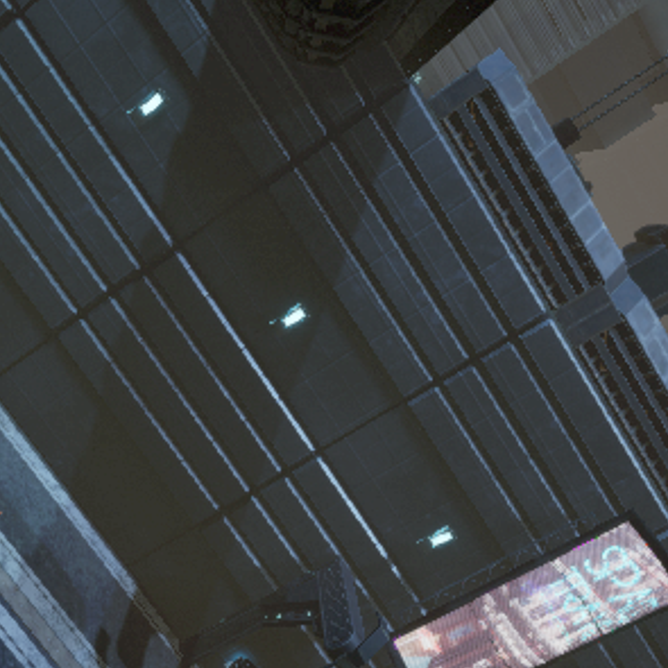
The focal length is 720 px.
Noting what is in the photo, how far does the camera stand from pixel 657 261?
20.4 meters

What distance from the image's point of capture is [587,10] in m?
27.4

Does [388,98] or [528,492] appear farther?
[528,492]

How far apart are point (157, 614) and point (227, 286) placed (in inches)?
347

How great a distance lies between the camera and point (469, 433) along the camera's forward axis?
712 inches

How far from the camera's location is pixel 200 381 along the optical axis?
55.9 ft

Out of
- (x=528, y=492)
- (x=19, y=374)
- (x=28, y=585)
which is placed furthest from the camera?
(x=528, y=492)

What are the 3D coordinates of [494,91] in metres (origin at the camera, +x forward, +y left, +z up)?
(17.13, -3.16, 5.04)

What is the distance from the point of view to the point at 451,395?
57.9 feet

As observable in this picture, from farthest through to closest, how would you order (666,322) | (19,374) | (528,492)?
(666,322)
(528,492)
(19,374)

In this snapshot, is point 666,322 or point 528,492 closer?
point 528,492

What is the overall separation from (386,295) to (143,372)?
5891 mm

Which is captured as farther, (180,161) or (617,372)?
(617,372)

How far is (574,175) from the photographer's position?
712 inches

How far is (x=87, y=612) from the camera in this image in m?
14.9

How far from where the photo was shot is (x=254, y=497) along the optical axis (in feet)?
58.3

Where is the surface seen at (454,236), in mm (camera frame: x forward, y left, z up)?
(17113, -2418, 2037)

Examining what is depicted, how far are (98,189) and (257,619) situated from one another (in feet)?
36.7

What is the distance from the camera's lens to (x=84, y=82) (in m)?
15.9

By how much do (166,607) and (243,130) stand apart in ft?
39.7

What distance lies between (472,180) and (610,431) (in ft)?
21.5

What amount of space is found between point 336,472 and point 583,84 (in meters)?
19.9

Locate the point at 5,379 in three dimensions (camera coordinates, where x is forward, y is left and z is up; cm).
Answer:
(1679, 818, -110)
